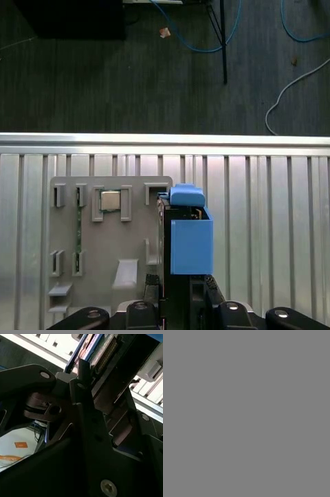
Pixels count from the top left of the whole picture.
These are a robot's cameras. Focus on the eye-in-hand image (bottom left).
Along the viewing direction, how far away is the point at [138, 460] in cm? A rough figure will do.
9
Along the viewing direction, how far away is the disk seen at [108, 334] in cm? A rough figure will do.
15
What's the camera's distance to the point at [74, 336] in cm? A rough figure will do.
44
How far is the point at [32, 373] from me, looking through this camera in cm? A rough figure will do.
11
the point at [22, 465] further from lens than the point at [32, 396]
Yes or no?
no
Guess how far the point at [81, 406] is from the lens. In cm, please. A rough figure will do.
10
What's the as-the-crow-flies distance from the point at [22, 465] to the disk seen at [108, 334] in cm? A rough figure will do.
11
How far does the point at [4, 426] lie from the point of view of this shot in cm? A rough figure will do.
10
